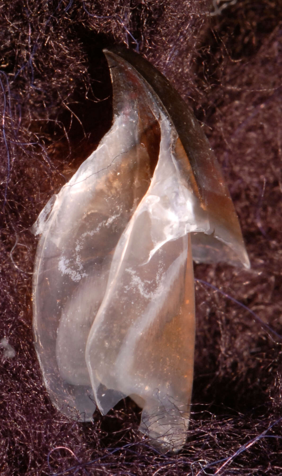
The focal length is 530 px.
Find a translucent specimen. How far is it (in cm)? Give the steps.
Pixel: (133, 258)
Opposite edges: (104, 412), (156, 70)
Apparent size = sqrt((156 - 104)^2 + (412 - 70)^2) = 346 px
Actual size ≈ 1.2 cm
Depth = focal length * actual size / apparent size = 530 * 1.2 / 346 = 1.8 cm
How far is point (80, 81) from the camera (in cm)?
2.0
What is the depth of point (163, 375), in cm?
1.8
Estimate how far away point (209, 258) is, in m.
0.02
